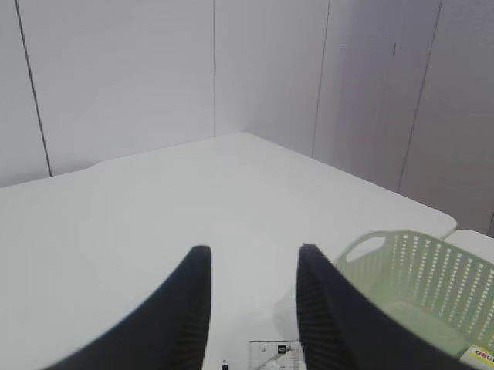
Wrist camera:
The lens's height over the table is 13.0in.
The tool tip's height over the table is 9.9in.
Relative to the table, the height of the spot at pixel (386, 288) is 0.9in.
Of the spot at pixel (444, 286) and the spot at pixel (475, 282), the spot at pixel (475, 282) is higher.
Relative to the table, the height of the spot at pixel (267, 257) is 0.0in.
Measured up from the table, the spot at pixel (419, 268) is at 2.0in.
